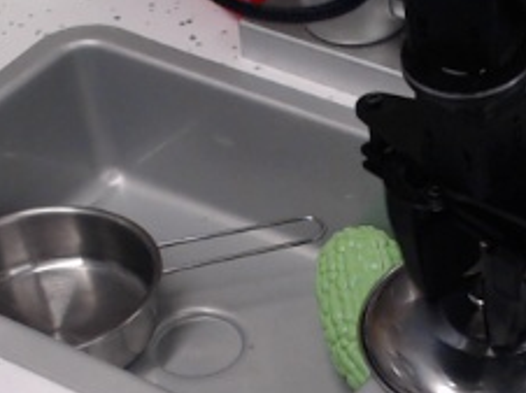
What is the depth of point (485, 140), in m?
0.42
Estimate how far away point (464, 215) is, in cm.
46.3
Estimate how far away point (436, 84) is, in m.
0.40
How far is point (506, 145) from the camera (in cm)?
42.7
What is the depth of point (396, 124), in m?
0.46
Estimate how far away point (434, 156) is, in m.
0.44
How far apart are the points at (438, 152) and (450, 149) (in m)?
0.007
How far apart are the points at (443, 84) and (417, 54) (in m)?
0.01
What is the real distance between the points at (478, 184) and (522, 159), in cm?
1.7
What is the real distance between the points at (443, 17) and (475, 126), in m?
0.04
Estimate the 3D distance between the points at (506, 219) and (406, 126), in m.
0.04
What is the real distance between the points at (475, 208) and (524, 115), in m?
0.04
